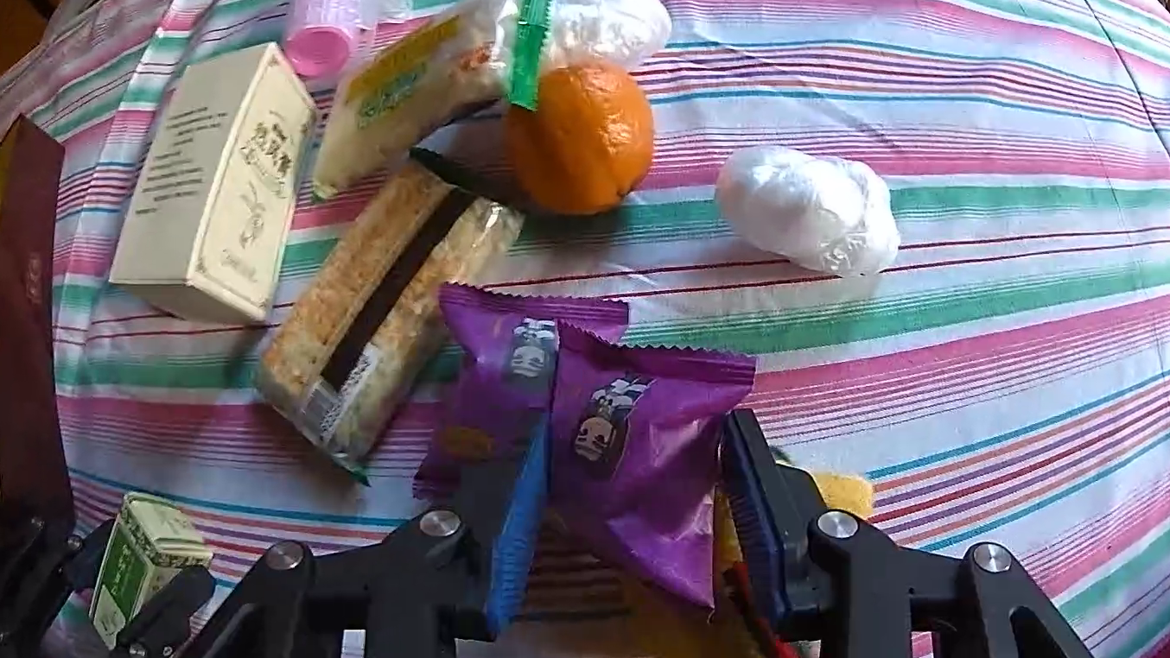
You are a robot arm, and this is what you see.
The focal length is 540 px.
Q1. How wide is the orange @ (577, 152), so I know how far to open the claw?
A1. About 0.05 metres, judging by the image.

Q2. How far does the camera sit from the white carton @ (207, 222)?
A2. The white carton @ (207, 222) sits about 0.13 metres away.

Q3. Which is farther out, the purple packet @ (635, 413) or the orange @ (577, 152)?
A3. Probably the orange.

